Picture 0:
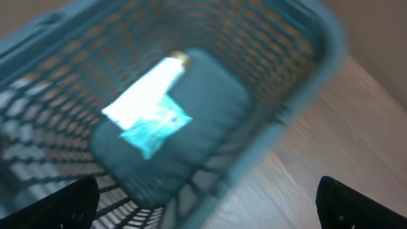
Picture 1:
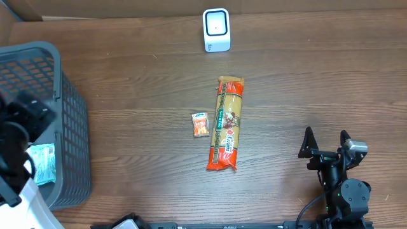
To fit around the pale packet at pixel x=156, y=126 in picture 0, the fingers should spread 8 cm.
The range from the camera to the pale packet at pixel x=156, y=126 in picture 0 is 47 cm.
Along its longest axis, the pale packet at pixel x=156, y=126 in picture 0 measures 13 cm.
